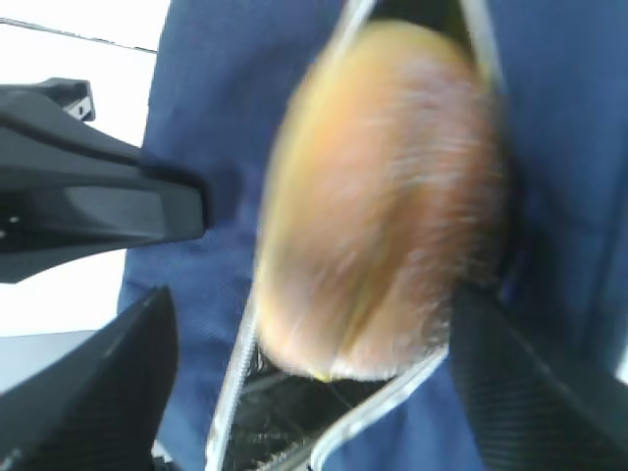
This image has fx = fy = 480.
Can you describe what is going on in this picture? A blurry, golden-brown item that looks like a bread roll sits in the opening of a dark blue fabric item with pale edges. Black gripper parts reach in from the left side and the bottom corners. A white surface shows behind the fabric on the left.
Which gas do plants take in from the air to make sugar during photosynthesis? Carbon dioxide
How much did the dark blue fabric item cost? I can't tell its price from the photo.
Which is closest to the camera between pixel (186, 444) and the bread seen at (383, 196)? The bread seen at (383, 196).
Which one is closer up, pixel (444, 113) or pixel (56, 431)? Pixel (56, 431).
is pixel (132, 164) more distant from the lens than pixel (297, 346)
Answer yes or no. Yes.
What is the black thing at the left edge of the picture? Part of a robot gripper
